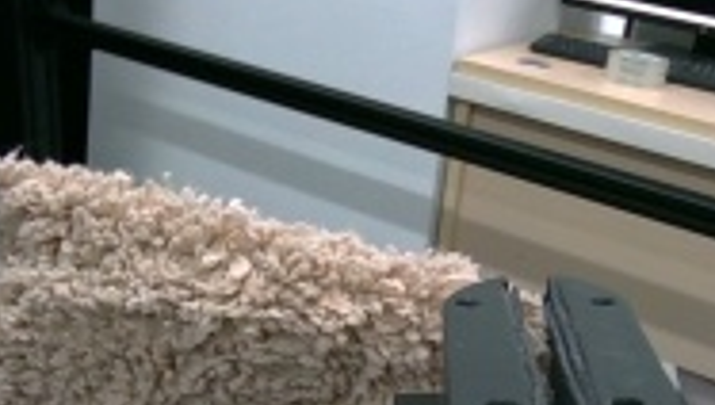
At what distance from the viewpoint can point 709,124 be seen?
1221 millimetres

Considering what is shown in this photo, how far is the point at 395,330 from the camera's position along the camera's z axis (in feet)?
0.452

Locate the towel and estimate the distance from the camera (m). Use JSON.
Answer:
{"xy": [196, 391], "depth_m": 0.152}

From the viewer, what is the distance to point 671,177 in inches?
49.61

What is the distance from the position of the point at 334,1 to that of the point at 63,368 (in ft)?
4.731

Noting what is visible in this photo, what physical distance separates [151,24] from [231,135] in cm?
27.8

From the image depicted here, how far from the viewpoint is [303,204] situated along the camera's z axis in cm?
171.4

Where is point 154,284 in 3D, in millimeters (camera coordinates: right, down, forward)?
(-35, 15, 149)

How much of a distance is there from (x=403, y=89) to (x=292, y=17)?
0.855 ft

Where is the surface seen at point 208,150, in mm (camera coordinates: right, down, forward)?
(-309, -104, 1828)

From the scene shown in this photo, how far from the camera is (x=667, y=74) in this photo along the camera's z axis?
1.453m

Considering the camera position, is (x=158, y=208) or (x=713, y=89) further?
(x=713, y=89)

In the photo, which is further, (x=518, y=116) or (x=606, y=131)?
(x=518, y=116)

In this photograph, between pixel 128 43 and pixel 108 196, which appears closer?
pixel 108 196

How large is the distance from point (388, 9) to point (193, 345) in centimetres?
138.8

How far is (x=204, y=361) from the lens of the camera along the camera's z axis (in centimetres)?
15.0

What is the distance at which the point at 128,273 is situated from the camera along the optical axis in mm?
150

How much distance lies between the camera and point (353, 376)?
141 millimetres
